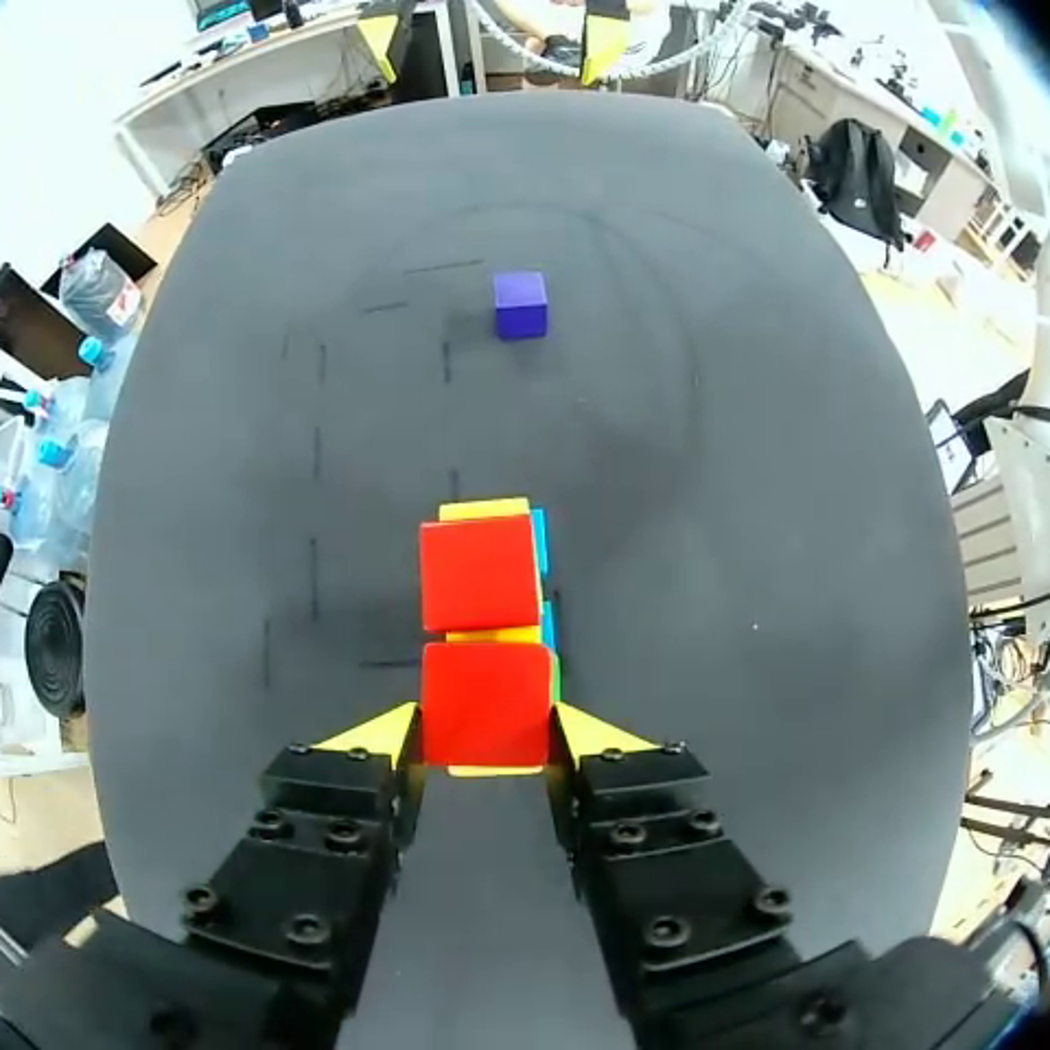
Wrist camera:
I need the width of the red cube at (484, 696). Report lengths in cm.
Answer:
3.1 cm
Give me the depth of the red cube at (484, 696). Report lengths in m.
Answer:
0.105 m
